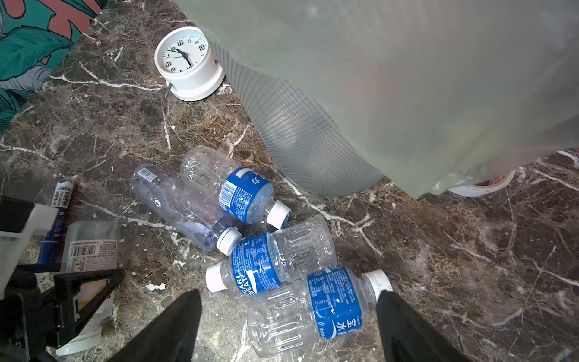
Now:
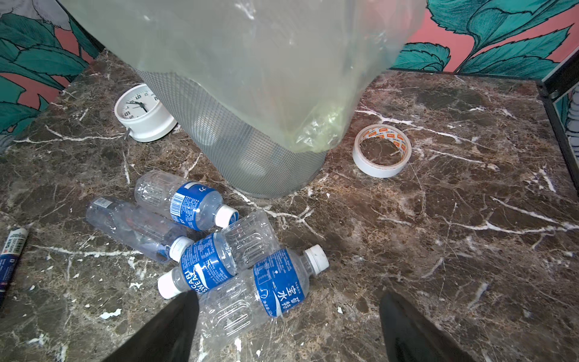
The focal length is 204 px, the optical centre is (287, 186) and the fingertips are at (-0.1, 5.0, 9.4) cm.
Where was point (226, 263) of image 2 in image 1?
[280, 273]
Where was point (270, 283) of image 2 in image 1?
[329, 311]
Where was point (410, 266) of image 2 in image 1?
[480, 309]
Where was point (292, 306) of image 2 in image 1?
[346, 333]
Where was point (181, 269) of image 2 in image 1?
[231, 267]
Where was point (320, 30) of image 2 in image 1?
out of view
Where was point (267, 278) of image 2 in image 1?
[327, 306]
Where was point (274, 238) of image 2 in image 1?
[333, 254]
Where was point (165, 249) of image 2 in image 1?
[211, 235]
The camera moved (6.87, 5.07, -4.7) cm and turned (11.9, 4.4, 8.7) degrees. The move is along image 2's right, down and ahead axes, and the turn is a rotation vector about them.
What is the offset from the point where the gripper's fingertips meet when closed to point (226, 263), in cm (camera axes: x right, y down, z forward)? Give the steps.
In image 1: (280, 273)
Lens distortion: small
With the camera's turn undone = (280, 273) rotated by (-11.9, -4.4, -8.7) degrees = (281, 330)
Shift in y = 330 - 263 = 67 px
Pixels from centre = 330 - 186 = 144 px
Depth = (focal length * move down - pixels from centre * move ahead) / shift = (204 * 5.07 - 144 * (-4.7)) / 67 = (1034.28 - (-676.8)) / 67 = 1711.08 / 67 = 25.5 cm
Right of the camera ~ -7.5 cm
Down from the camera ~ 9.0 cm
Offset = (right, down, depth) - fingertips = (-7.5, 9.0, 25.5) - (-0.1, 5.0, 9.4) = (-7.4, 4.0, 16.1) cm
Between the fingers? no
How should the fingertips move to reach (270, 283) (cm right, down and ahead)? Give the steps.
In image 1: (329, 311)
Lens distortion: small
With the camera's turn undone = (329, 311) rotated by (-11.9, -4.4, -8.7) degrees = (343, 367)
Shift in y = 367 - 283 = 84 px
Pixels from centre = 367 - 186 = 181 px
Depth = (focal length * move down - pixels from centre * move ahead) / shift = (204 * 5.07 - 181 * (-4.7)) / 84 = (1034.28 - (-850.7)) / 84 = 1884.98 / 84 = 22.4 cm
Right of the camera ~ -1.9 cm
Down from the camera ~ 10.0 cm
Offset = (right, down, depth) - fingertips = (-1.9, 10.0, 22.4) - (-0.1, 5.0, 9.4) = (-1.8, 5.0, 13.0) cm
Between the fingers? no
